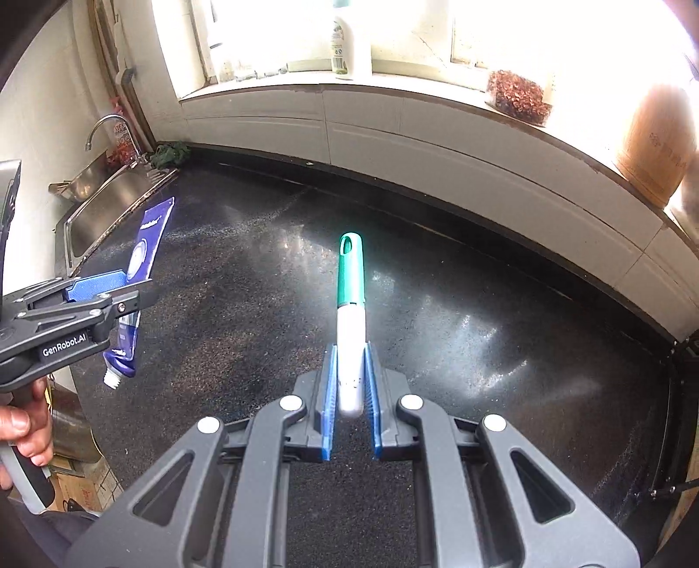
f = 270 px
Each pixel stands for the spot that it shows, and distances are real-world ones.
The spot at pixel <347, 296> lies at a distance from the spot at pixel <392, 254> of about 202 mm.
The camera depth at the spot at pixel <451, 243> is 327 mm.
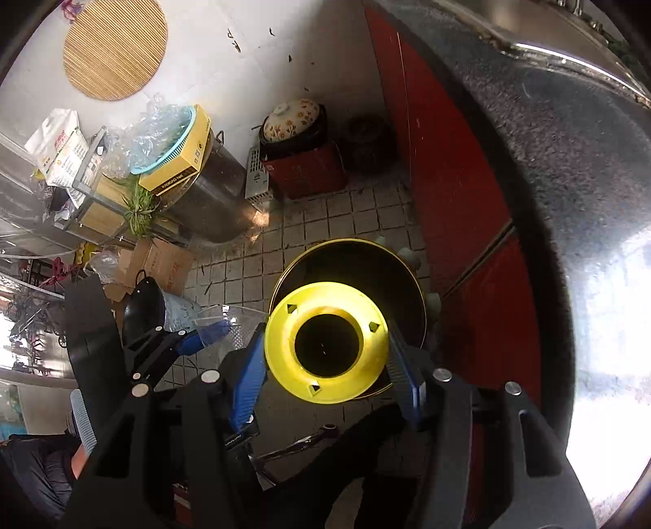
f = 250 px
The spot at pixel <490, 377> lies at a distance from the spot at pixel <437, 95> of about 358 mm.
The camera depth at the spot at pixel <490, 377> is 232 mm.
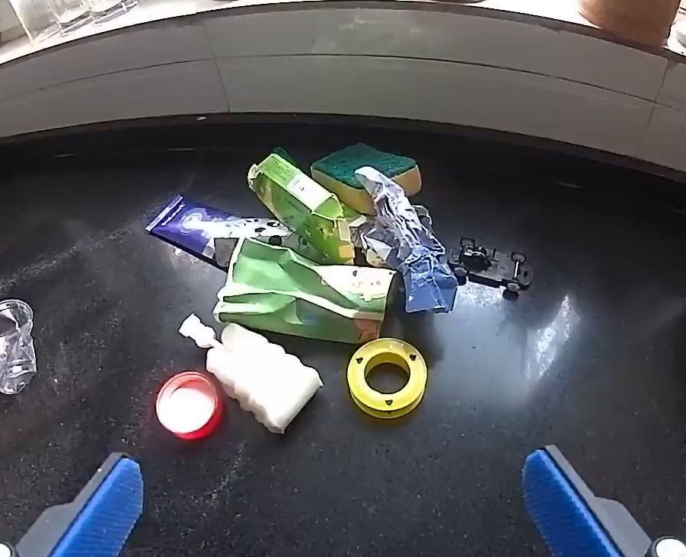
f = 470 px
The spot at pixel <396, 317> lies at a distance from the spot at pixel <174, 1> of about 419 mm.
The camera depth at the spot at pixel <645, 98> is 352 mm.
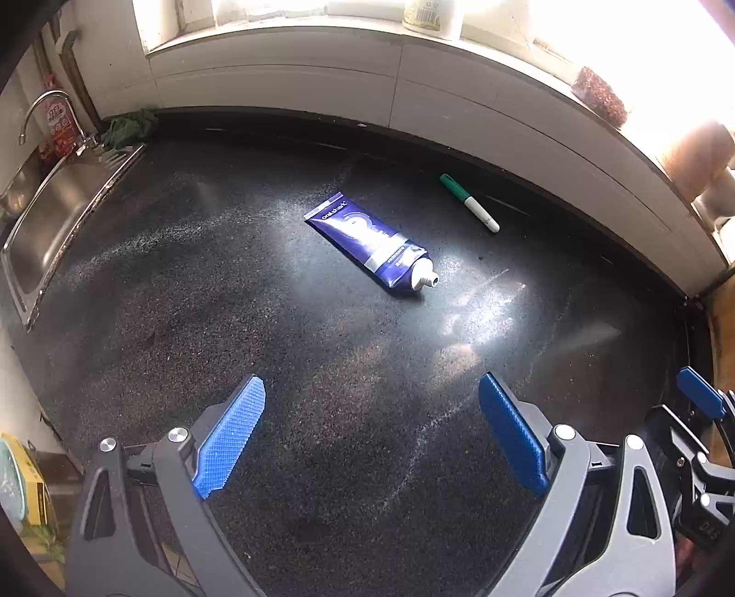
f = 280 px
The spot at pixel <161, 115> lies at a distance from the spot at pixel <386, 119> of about 431 mm.
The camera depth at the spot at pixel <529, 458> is 64 mm.
